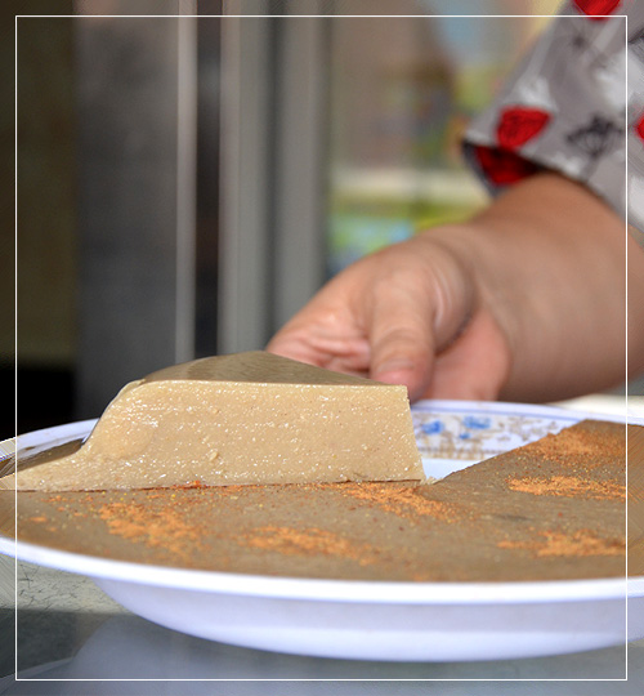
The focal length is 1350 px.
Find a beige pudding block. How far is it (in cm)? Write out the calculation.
Location: (240, 429)
Opposite edges: (0, 480), (410, 418)
Size in pixels = sqrt((410 - 0)^2 + (480 - 418)^2) = 415 px
True size ≈ 12.0 cm
Depth = focal length * true size / size in pixels = 1350 * 12.0 / 415 = 39.0 cm
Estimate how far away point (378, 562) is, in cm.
31.4
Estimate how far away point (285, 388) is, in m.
0.391
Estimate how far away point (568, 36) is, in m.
0.560
